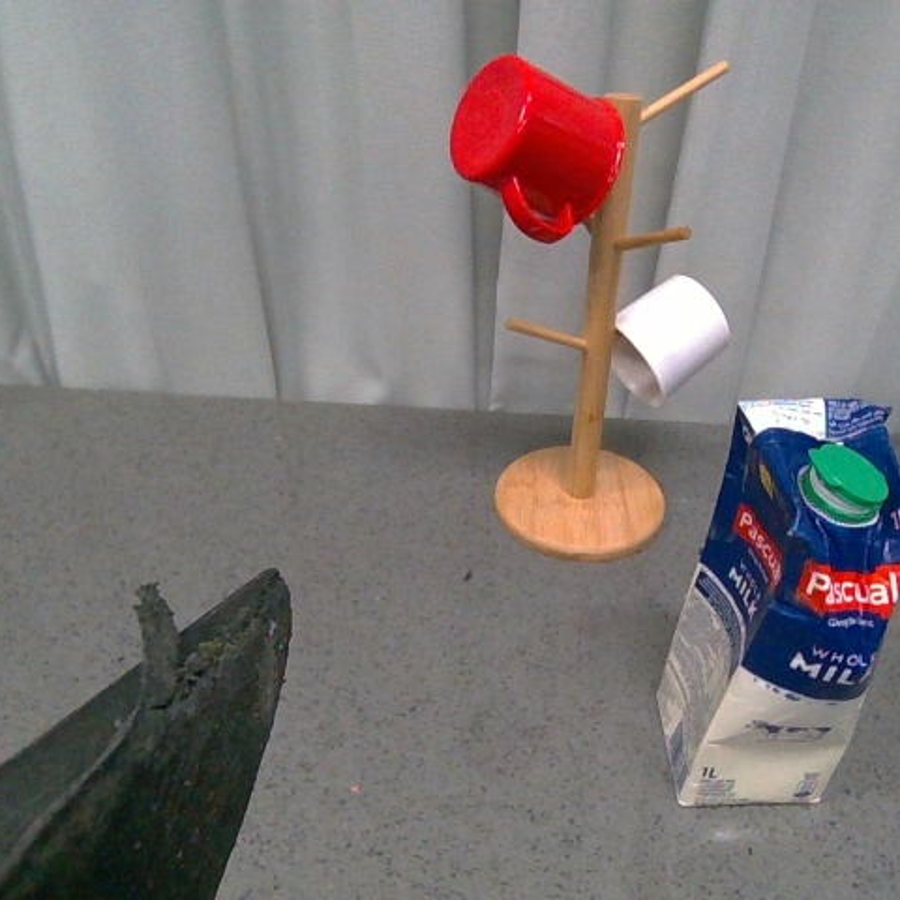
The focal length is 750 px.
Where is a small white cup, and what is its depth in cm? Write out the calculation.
Location: (670, 338)
Edge pixels: (617, 377), (712, 296)
Size in pixels = sqrt((712 - 617)^2 + (377 - 296)^2) = 125 px
True size: about 8.7 cm
Depth = focal length * true size / size in pixels = 750 * 8.7 / 125 = 52.2 cm
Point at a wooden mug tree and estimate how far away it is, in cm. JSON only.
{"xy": [585, 471], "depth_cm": 56.2}
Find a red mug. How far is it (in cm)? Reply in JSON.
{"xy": [539, 132], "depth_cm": 37.3}
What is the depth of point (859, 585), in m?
0.28
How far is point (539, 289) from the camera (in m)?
0.62
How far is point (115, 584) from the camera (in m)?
0.48
